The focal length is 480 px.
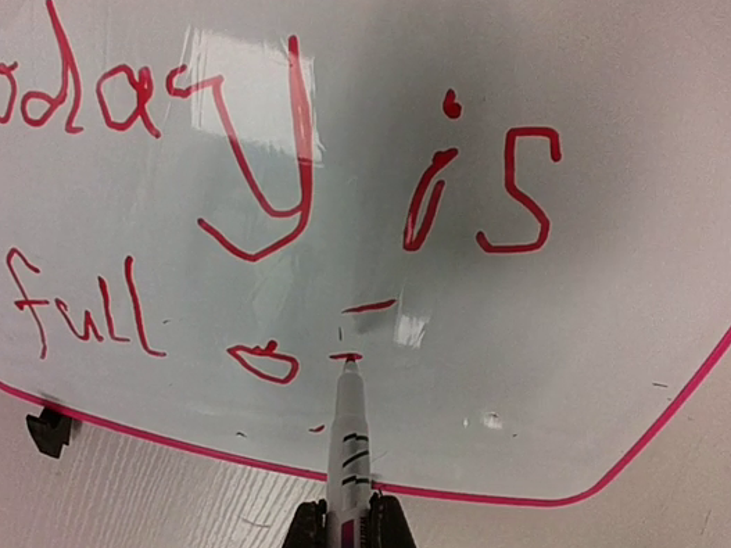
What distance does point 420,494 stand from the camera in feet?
0.744

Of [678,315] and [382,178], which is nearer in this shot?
[382,178]

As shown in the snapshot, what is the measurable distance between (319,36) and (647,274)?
128 mm

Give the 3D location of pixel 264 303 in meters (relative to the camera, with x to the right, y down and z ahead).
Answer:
(-0.035, 0.010, 0.160)

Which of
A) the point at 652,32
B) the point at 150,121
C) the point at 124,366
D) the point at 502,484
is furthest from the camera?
the point at 502,484

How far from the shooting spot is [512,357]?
168 millimetres

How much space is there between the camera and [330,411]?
0.624 feet

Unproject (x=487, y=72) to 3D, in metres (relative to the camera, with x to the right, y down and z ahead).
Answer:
(0.032, -0.052, 0.114)

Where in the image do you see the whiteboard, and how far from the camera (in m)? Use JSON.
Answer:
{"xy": [608, 43], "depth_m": 0.105}

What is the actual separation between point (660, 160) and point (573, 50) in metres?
0.044

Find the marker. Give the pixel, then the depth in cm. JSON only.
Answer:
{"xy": [351, 479], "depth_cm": 9.9}

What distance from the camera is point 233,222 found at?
0.144 m

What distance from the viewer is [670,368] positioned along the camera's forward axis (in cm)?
16.8

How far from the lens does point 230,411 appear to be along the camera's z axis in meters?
0.196

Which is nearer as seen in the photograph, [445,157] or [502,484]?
[445,157]

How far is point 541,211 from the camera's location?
0.135 meters

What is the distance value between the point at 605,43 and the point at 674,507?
297mm

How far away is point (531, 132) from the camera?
4.79 inches

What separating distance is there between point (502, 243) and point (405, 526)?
0.295 ft
